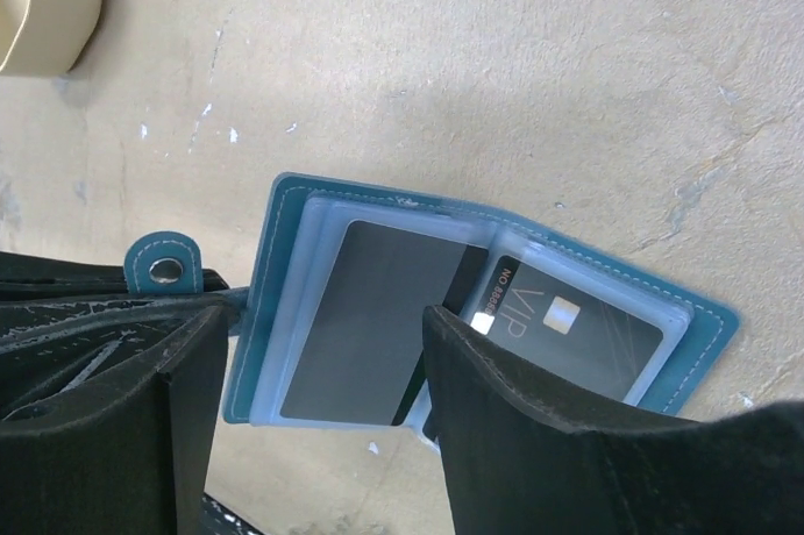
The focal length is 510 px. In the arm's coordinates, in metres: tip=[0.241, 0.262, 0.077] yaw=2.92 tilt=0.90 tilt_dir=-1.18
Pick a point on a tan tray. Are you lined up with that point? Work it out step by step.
Tan tray: pixel (43, 2)
Where the gripper would land if lowered vertically: (365, 298)
Error right in the picture ≈ -0.192 m
Error up in the picture ≈ 0.124 m
Picture right, in the arm's axes = (cos(yaw), sin(yaw)) = (cos(2.92), sin(2.92)) = (-0.976, 0.220)
Picture up, in the arm's axes = (-sin(yaw), cos(yaw)) = (-0.220, -0.976)
Move = error right × picture right + error up × picture up = -0.192 × (-0.976, 0.220) + 0.124 × (-0.220, -0.976) = (0.160, -0.163) m
New position = tip + move = (0.241, 0.262) + (0.160, -0.163) = (0.401, 0.099) m
Distance to move = √(0.160² + (-0.163)²) = 0.228 m
Lined up (within 0.02 m)? 0.228 ≥ 0.02, so no
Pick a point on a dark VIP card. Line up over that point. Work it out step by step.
Dark VIP card: pixel (547, 322)
Where the gripper would land if lowered vertically: (365, 298)
Error right in the picture ≈ 0.050 m
Error up in the picture ≈ -0.008 m
Picture right, in the arm's axes = (cos(yaw), sin(yaw)) = (cos(2.92), sin(2.92)) = (-0.976, 0.220)
Picture up, in the arm's axes = (-sin(yaw), cos(yaw)) = (-0.220, -0.976)
Move = error right × picture right + error up × picture up = 0.050 × (-0.976, 0.220) + (-0.008) × (-0.220, -0.976) = (-0.047, 0.019) m
New position = tip + move = (0.241, 0.262) + (-0.047, 0.019) = (0.194, 0.281) m
Distance to move = √((-0.047)² + 0.019²) = 0.051 m
Lined up before the move (within 0.02 m)? 0.051 ≥ 0.02, so no
